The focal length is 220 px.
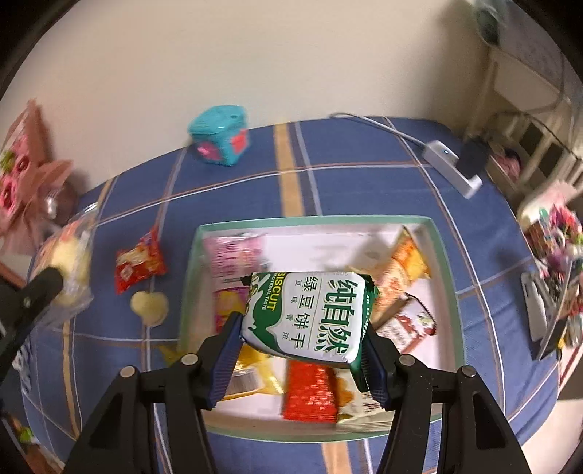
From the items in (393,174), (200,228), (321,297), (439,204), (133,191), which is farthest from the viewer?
(133,191)

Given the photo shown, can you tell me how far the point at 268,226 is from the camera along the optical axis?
0.265 metres

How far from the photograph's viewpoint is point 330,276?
100 mm

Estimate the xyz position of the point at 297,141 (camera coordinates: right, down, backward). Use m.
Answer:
(0.003, -0.207, -0.366)

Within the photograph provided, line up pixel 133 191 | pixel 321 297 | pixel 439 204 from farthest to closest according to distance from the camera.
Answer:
pixel 133 191 > pixel 439 204 > pixel 321 297

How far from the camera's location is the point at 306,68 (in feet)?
0.996

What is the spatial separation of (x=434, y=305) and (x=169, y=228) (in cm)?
37.6

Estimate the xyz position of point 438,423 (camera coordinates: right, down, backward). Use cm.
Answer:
(16.0, 18.6, -15.8)

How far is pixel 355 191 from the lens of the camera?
0.303 metres

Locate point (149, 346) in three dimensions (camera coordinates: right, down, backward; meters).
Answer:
(-0.186, 0.114, -0.224)

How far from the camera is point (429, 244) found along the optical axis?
24.9cm

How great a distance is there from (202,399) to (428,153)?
1.461 feet

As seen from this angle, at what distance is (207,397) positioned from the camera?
0.200 feet

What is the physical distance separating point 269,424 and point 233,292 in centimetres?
14.3

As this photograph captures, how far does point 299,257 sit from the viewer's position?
0.861 feet

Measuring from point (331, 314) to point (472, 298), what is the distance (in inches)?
9.98

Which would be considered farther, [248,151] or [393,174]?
[248,151]

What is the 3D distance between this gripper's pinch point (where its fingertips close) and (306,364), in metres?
0.099

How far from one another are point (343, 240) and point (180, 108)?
39.6 centimetres

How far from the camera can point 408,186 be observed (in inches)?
12.05

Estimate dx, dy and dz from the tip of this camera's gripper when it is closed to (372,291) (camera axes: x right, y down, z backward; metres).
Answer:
(0.033, -0.021, 0.034)

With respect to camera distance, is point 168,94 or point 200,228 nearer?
point 200,228

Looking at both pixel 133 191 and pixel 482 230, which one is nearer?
pixel 482 230

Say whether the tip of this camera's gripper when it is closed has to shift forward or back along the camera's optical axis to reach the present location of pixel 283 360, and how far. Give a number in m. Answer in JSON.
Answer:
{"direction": "forward", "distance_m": 0.083}

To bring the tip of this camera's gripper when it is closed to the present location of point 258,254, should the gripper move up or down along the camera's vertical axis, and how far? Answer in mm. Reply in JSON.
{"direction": "up", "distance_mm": 39}

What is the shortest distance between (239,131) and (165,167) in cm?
18.4

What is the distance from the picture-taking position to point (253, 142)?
37.9 cm
